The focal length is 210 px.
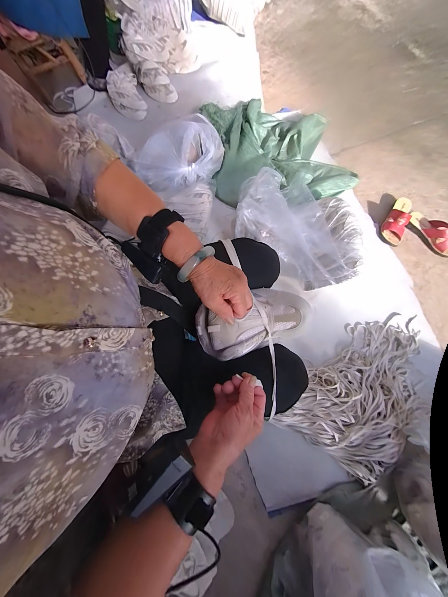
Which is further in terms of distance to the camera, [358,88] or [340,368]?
[358,88]

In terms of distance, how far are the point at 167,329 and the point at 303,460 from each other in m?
0.682

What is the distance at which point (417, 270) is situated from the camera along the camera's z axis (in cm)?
86.1

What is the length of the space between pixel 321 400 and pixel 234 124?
1.259 metres

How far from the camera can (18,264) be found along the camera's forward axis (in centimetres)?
12.6

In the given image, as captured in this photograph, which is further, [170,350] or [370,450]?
[370,450]

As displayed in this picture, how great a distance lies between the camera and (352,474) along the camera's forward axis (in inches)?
26.07

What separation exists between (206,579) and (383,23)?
274.8cm

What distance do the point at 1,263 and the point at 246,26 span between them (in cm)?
197.1

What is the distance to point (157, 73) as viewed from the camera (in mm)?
1085

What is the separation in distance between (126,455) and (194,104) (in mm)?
1516

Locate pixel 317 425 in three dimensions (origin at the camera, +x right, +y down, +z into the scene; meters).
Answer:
(0.300, 0.410, 0.664)

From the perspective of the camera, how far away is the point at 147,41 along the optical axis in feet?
3.362

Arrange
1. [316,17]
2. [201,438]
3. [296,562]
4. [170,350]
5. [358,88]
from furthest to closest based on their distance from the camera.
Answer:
[316,17], [358,88], [296,562], [170,350], [201,438]

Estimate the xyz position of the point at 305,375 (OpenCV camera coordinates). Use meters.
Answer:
(0.164, 0.155, 0.414)

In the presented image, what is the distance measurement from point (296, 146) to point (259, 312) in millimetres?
982

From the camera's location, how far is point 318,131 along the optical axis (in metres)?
1.031

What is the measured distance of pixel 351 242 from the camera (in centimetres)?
71.5

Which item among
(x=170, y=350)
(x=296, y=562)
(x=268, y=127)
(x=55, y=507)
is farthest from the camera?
(x=268, y=127)

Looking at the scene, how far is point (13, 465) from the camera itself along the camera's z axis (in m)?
0.129

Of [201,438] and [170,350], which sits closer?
[201,438]

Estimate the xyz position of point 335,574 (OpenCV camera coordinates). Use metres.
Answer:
(0.277, 0.687, 0.512)

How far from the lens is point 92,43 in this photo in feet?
3.402
